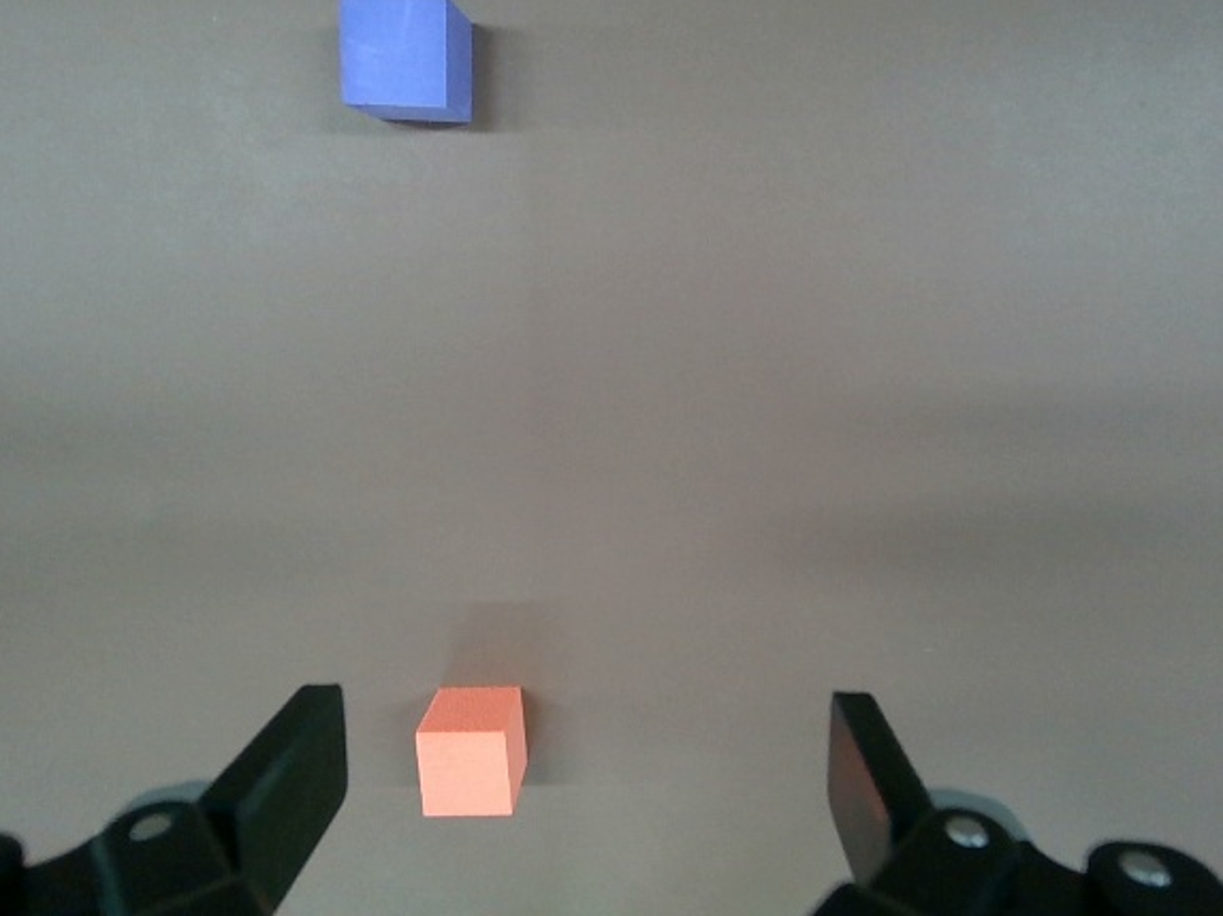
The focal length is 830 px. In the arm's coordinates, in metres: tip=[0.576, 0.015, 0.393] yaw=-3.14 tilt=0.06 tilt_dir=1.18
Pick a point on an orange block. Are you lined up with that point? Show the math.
Orange block: pixel (470, 733)
Going straight down, the gripper lands at: (642, 394)
Gap right in the image ≈ -0.114 m
Gap up in the image ≈ -0.217 m
Image right, in the arm's axes = (cos(yaw), sin(yaw)) = (cos(-3.14), sin(-3.14)) = (-1.000, -0.002)
Image up, in the arm's axes = (-sin(yaw), cos(yaw)) = (0.002, -1.000)
Move = gap right × image right + gap up × image up = -0.114 × (-1.000, -0.002) + (-0.217) × (0.002, -1.000) = (0.114, 0.217) m
New position = tip + move = (0.576, 0.015) + (0.114, 0.217) = (0.690, 0.232) m
Length of the move = √(0.114² + 0.217²) = 0.245 m
Lined up (within 0.02 m)? 0.245 ≥ 0.02, so no
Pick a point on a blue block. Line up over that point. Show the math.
Blue block: pixel (404, 39)
Going straight down, the gripper lands at: (642, 394)
Gap right in the image ≈ -0.128 m
Gap up in the image ≈ 0.211 m
Image right, in the arm's axes = (cos(yaw), sin(yaw)) = (cos(-3.14), sin(-3.14)) = (-1.000, -0.002)
Image up, in the arm's axes = (-sin(yaw), cos(yaw)) = (0.002, -1.000)
Move = gap right × image right + gap up × image up = -0.128 × (-1.000, -0.002) + 0.211 × (0.002, -1.000) = (0.128, -0.211) m
New position = tip + move = (0.576, 0.015) + (0.128, -0.211) = (0.704, -0.196) m
Length of the move = √(0.128² + (-0.211)²) = 0.247 m
Lined up to begin with (within 0.02 m)? 0.247 ≥ 0.02, so no
